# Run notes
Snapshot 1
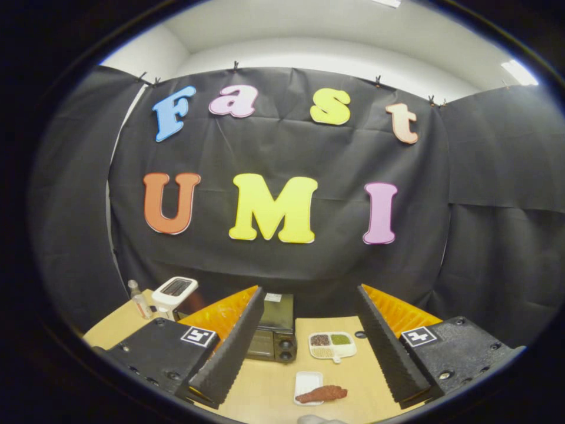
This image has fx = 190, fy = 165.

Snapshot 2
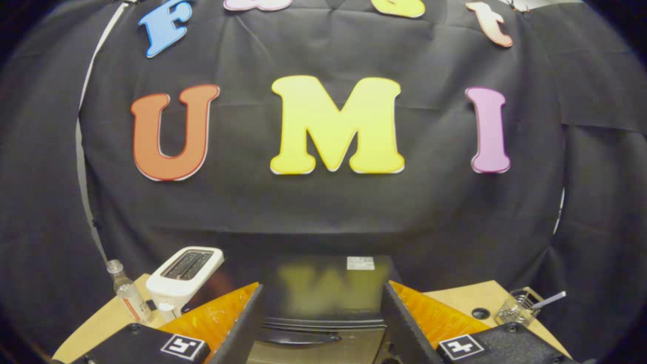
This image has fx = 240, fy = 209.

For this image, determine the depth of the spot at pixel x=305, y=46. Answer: 0.586 meters
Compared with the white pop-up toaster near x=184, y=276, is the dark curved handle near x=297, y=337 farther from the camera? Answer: no
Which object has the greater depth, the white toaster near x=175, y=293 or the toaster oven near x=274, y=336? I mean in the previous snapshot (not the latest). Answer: the white toaster
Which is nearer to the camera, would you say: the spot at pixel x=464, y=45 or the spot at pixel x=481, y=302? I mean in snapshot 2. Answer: the spot at pixel x=481, y=302
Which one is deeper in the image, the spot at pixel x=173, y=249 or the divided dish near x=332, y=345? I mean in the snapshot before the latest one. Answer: the spot at pixel x=173, y=249
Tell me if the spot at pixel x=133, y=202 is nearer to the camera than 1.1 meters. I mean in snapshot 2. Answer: yes
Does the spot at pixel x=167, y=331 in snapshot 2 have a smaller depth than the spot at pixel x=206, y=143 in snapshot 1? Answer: yes
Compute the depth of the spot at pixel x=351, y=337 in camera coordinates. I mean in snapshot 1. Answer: 0.501 meters
